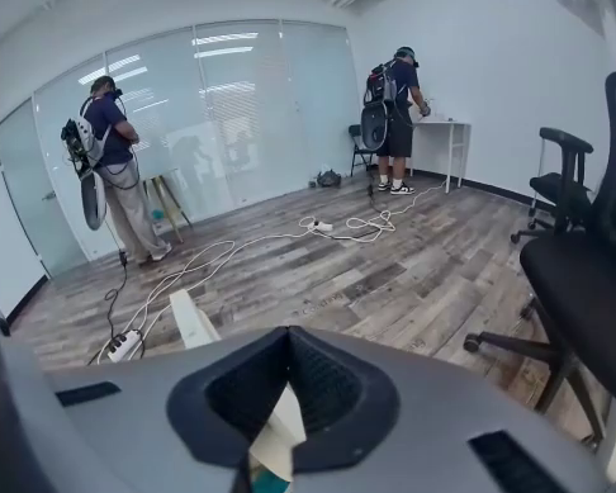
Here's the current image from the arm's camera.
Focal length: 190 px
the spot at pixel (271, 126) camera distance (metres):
2.16
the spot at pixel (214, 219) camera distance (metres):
2.15
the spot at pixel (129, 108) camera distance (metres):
1.26
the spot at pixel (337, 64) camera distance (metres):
2.14
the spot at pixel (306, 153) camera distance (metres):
2.54
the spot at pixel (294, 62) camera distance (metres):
1.89
